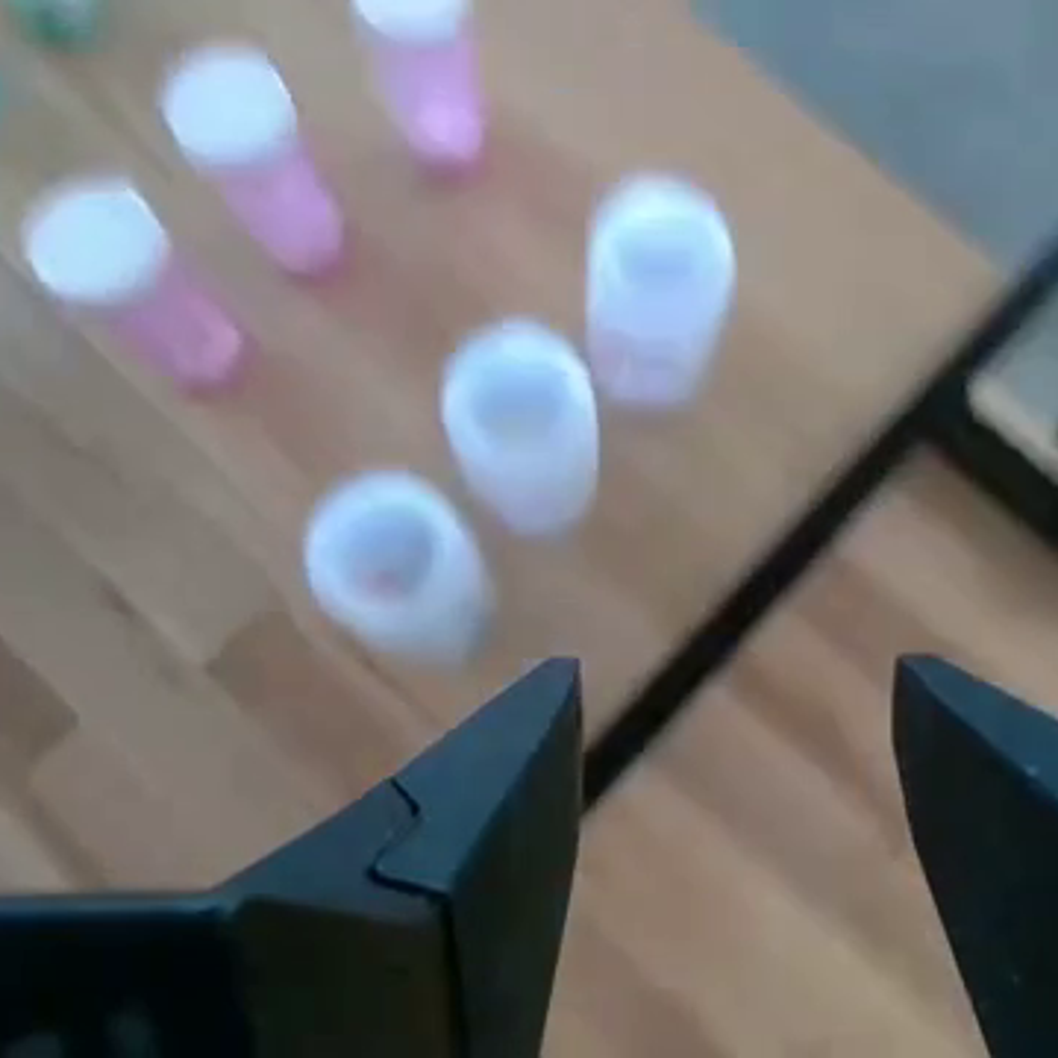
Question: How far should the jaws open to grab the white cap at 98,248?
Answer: ~2.9cm

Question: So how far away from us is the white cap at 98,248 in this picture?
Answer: ~19.8cm

